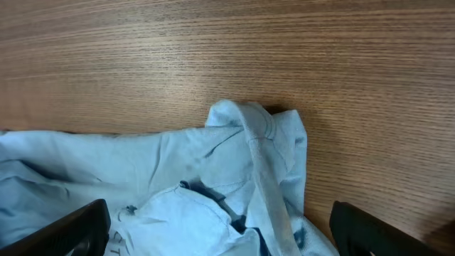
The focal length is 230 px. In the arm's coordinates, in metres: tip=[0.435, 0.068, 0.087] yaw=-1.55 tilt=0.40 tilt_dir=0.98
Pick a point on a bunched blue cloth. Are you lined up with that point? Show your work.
Bunched blue cloth: pixel (212, 163)
Spot straight below the gripper: (256, 162)
Offset right in the image ≈ -0.042 m
Offset up in the image ≈ -0.015 m
Image right, in the arm's axes = (cos(yaw), sin(yaw)) = (cos(-1.55), sin(-1.55)) = (0.021, -1.000)
Image up, in the arm's axes = (-sin(yaw), cos(yaw)) = (1.000, 0.021)
Move = offset right · image right + offset up · image up = -0.042 · (0.021, -1.000) + (-0.015) · (1.000, 0.021) = (-0.016, 0.042) m
Target = tip + move = (0.435, 0.068) + (-0.016, 0.042) = (0.419, 0.110) m
Length of the move = √((-0.016)² + 0.042²) = 0.045 m
Lined up (within 0.02 m)? 0.045 ≥ 0.02, so no
